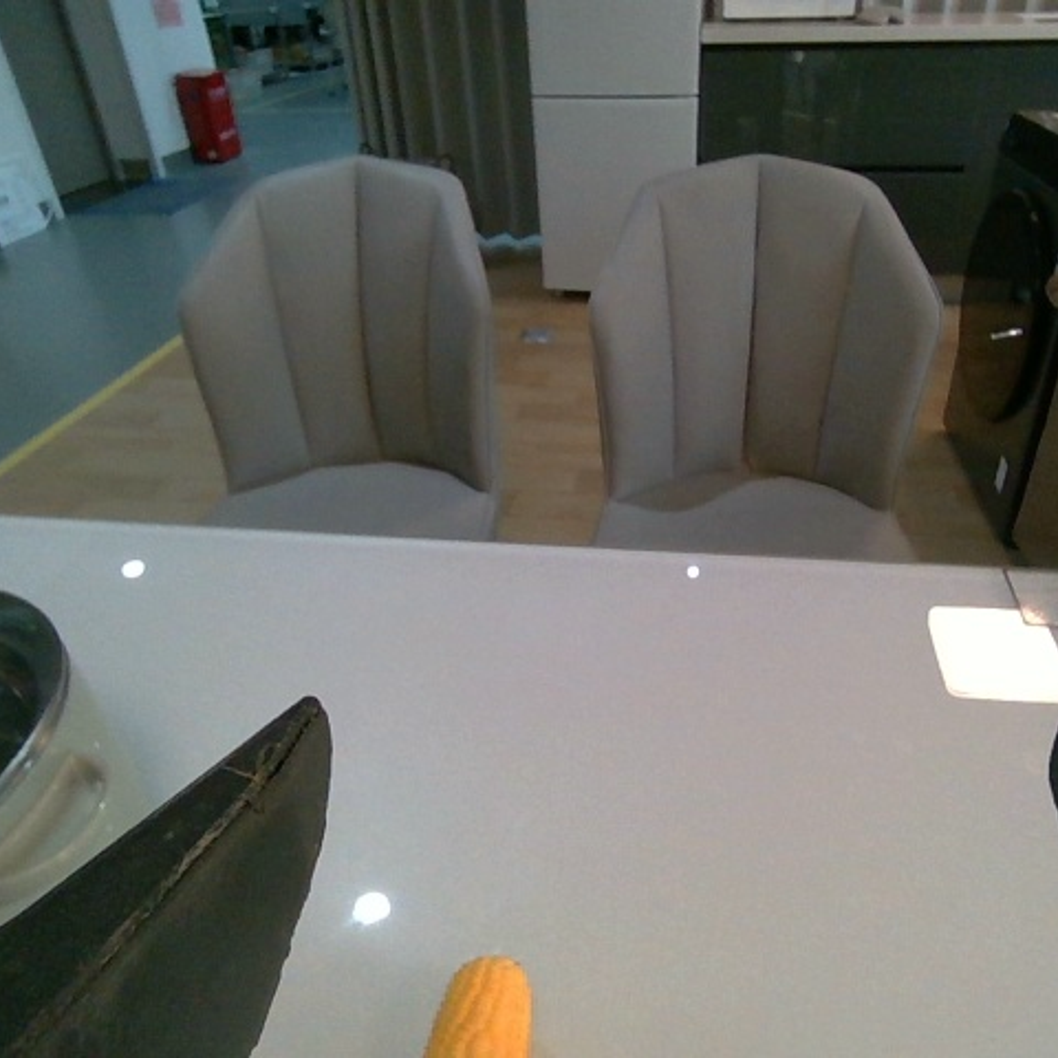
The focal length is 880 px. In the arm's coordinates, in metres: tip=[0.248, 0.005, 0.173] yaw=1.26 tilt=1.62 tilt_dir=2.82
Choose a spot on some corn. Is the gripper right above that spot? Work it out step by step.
Corn: at (488, 1008)
Where the gripper would land: below the picture
Offset right in the picture ≈ -0.069 m
Offset up in the picture ≈ 0.163 m
Picture right, in the arm's axes = (cos(yaw), sin(yaw)) = (cos(1.26), sin(1.26)) = (0.306, 0.952)
Picture up, in the arm's axes = (-sin(yaw), cos(yaw)) = (-0.952, 0.306)
Move = offset right × picture right + offset up × picture up = -0.069 × (0.306, 0.952) + 0.163 × (-0.952, 0.306) = (-0.176, -0.016) m
New position = tip + move = (0.248, 0.005) + (-0.176, -0.016) = (0.072, -0.011) m
Distance to move = √((-0.176)² + (-0.016)²) = 0.177 m
Lined up (within 0.02 m)? 0.177 ≥ 0.02, so no
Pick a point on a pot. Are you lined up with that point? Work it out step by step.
Pot: at (27, 787)
Where the gripper would land: below the picture
Offset right in the picture ≈ -0.266 m
Offset up in the picture ≈ 0.206 m
Picture right, in the arm's axes = (cos(yaw), sin(yaw)) = (cos(1.26), sin(1.26)) = (0.306, 0.952)
Picture up, in the arm's axes = (-sin(yaw), cos(yaw)) = (-0.952, 0.306)
Move = offset right × picture right + offset up × picture up = -0.266 × (0.306, 0.952) + 0.206 × (-0.952, 0.306) = (-0.278, -0.190) m
New position = tip + move = (0.248, 0.005) + (-0.278, -0.190) = (-0.030, -0.185) m
Distance to move = √((-0.278)² + (-0.190)²) = 0.337 m
Lined up (within 0.02 m)? 0.337 ≥ 0.02, so no
